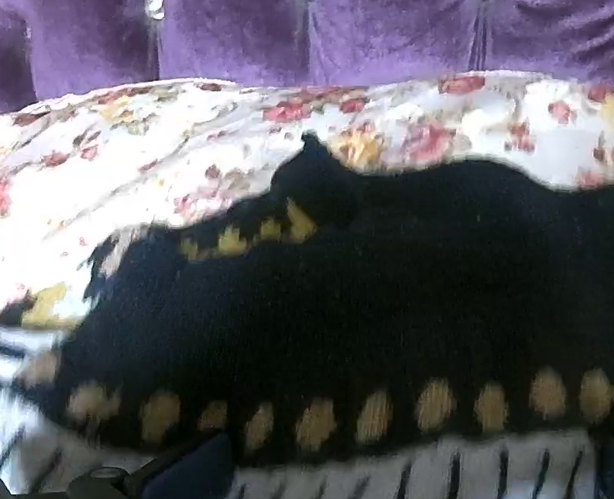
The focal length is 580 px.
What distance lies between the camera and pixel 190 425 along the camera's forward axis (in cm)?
13.9

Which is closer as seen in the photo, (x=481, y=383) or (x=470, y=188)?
(x=481, y=383)

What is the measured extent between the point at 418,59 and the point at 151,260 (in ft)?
0.595

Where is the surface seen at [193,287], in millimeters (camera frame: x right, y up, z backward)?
(-34, -11, -169)

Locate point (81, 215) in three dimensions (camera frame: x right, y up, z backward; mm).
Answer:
(-93, 15, -226)

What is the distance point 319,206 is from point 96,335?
0.278ft

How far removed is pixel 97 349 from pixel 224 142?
11.6cm

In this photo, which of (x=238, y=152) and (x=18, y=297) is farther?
(x=238, y=152)

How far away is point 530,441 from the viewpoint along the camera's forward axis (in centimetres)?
12.2

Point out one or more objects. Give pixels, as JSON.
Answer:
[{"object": "knit sweater", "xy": [503, 284]}]

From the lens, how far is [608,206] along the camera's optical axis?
0.189 meters

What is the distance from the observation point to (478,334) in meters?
0.145

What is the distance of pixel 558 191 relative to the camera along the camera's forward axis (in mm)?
196

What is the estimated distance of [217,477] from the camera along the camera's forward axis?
122 mm

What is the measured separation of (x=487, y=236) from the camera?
0.563 feet

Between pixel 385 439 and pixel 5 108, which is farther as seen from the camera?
pixel 5 108

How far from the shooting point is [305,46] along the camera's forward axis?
30.4 centimetres

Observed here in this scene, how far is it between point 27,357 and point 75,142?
0.425 ft
